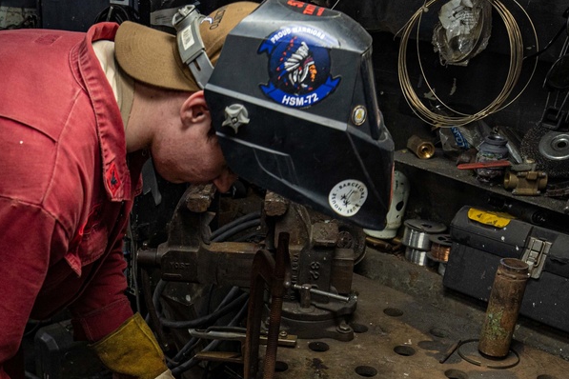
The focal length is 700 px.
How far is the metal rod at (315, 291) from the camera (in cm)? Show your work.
Endpoints: (285, 283), (350, 298)
Actual size ~ 23.0 cm
Size in the image = sqrt((350 - 285)**2 + (298 - 283)**2) = 67 px
Distance from the camera = focal length * actual size / size in the image = 700 * 23.0 / 67 = 240.3 cm
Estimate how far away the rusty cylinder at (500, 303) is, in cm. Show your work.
Endpoints: (516, 258), (490, 358)
Actual size ~ 32.9 cm
Size in the image = sqrt((516 - 490)**2 + (358 - 258)**2) = 103 px
Distance from the camera = focal length * actual size / size in the image = 700 * 32.9 / 103 = 223.6 cm
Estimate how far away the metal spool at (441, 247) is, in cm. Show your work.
Endpoints: (440, 234), (440, 263)
Actual size ~ 12.3 cm
Size in the image = 263 - 234 = 29 px
Distance from the camera = focal length * actual size / size in the image = 700 * 12.3 / 29 = 296.9 cm
